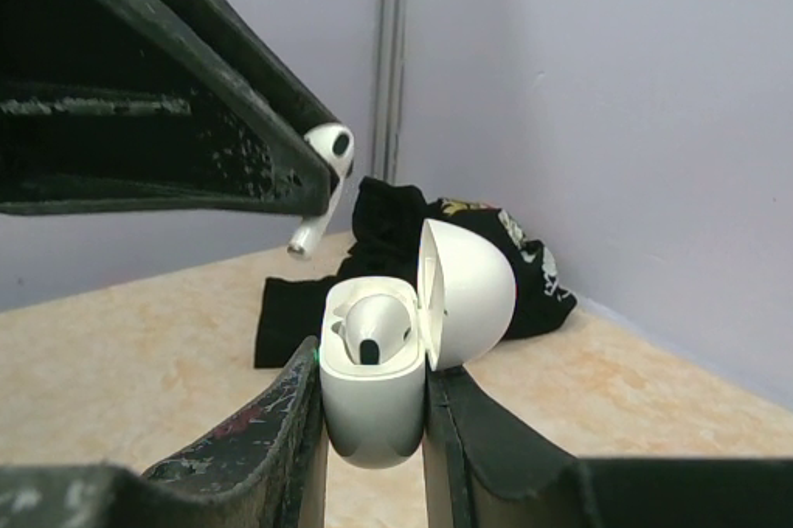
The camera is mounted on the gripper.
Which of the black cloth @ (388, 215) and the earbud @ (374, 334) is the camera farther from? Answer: black cloth
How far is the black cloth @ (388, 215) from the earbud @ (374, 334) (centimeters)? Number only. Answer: 69.8
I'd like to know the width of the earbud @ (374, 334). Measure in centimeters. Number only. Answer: 1.3
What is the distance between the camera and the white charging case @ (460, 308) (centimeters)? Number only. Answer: 11.1
